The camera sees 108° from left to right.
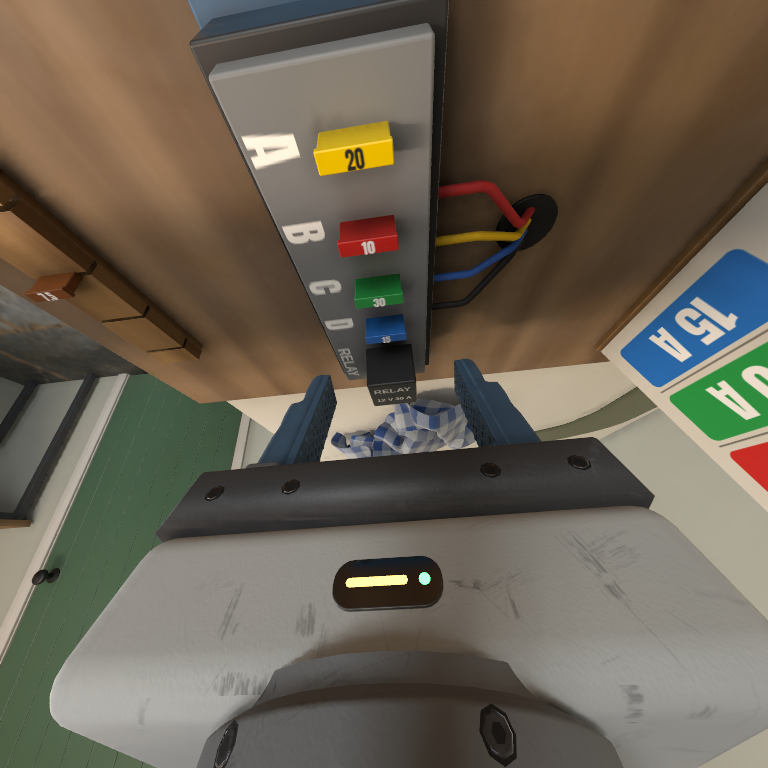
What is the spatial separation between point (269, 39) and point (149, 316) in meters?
0.152

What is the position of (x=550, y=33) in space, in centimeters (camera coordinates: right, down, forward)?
(5.0, -10.5, 8.4)

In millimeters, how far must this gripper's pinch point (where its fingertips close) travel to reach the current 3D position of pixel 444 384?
170

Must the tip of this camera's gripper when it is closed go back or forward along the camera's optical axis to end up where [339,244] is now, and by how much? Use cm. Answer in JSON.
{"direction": "back", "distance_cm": 7.6}

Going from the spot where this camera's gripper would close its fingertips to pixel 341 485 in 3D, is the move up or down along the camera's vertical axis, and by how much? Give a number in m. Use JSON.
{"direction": "down", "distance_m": 0.027}

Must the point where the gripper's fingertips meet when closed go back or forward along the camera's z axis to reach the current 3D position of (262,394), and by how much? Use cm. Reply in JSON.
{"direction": "forward", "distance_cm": 11.2}

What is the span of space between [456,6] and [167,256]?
0.150 meters

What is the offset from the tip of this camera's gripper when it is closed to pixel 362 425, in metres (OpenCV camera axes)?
(-0.038, 0.064, 0.261)

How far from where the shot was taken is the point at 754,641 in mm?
37

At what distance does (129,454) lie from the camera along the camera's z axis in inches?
56.63

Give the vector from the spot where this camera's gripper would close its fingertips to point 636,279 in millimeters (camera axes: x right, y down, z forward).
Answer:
(150, -63, 7)

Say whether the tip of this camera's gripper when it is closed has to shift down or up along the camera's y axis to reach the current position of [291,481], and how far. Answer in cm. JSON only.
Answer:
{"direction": "down", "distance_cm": 2.7}

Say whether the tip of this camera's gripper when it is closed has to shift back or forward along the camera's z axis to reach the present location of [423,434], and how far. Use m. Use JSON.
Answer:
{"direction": "forward", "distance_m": 0.176}

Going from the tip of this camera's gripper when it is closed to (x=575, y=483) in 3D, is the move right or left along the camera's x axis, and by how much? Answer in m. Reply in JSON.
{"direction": "right", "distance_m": 0.037}

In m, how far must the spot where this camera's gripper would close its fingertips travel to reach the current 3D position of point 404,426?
0.183

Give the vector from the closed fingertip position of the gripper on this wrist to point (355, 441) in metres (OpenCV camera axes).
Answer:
(-0.049, 0.089, 0.263)

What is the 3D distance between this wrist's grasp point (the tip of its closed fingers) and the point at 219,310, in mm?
118

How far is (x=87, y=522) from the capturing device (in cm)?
129.5

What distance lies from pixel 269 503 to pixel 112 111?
138 mm

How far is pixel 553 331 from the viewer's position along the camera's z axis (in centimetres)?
21.2
